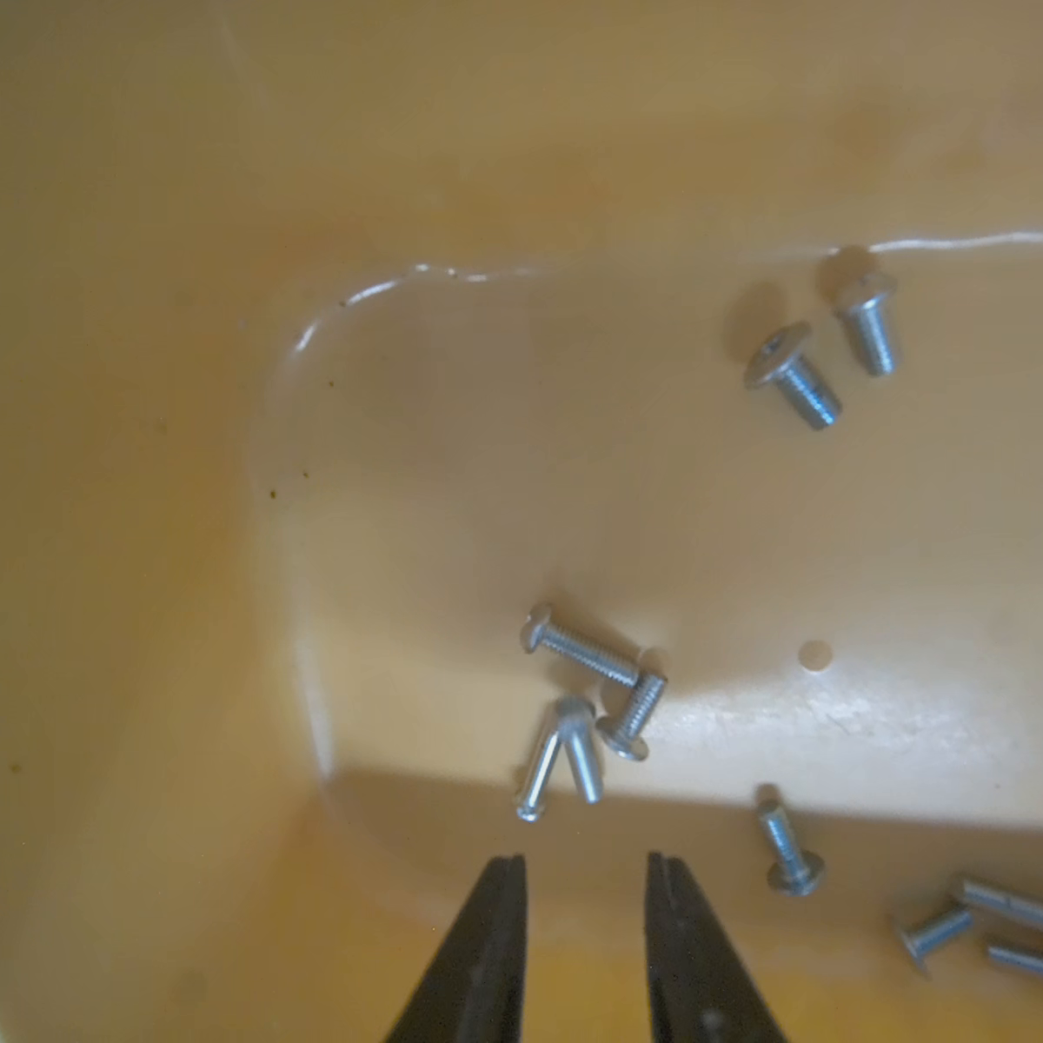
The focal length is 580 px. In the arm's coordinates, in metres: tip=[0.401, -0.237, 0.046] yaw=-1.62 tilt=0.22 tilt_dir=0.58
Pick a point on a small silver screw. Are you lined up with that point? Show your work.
Small silver screw: pixel (545, 632)
Where the gripper would land: (611, 760)
Gap right in the image ≈ -0.013 m
Gap up in the image ≈ 0.027 m
Image right, in the arm's axes = (cos(yaw), sin(yaw)) = (cos(-1.62), sin(-1.62)) = (-0.049, -0.999)
Image up, in the arm's axes = (-sin(yaw), cos(yaw)) = (0.999, -0.049)
Move = gap right * image right + gap up * image up = -0.013 * (-0.049, -0.999) + 0.027 * (0.999, -0.049) = (0.028, 0.012) m
New position = tip + move = (0.401, -0.237) + (0.028, 0.012) = (0.429, -0.225) m
Distance to move = sqrt(0.028^2 + 0.012^2) = 0.030 m
Lined up (within 0.02 m)? 0.030 >= 0.02, so no
